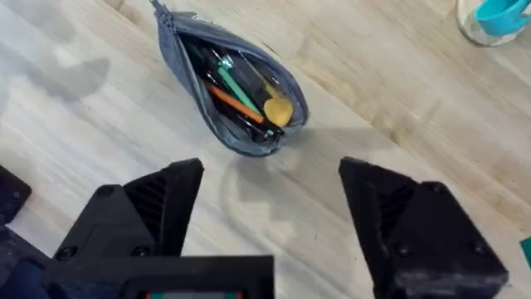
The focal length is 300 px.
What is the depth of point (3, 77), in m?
0.447
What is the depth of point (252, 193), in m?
0.451
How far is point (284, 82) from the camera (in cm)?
39.3
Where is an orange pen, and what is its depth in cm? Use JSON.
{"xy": [232, 105], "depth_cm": 40.6}
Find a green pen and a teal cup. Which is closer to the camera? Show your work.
Green pen: at (237, 88), depth ≈ 40.7 cm
Teal cup: at (497, 17), depth ≈ 35.3 cm
Comparison: 35.3 < 40.7
Answer: teal cup
